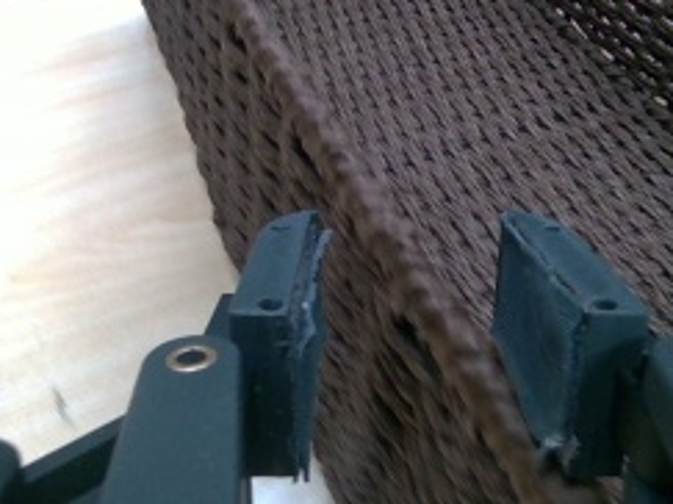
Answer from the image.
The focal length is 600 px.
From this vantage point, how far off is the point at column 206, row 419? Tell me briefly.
About 6.1cm from the camera.
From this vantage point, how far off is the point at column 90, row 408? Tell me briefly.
About 21.2cm from the camera.
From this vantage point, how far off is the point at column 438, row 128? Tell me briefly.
About 30.1cm from the camera.
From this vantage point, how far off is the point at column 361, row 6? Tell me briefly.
About 36.2cm from the camera.
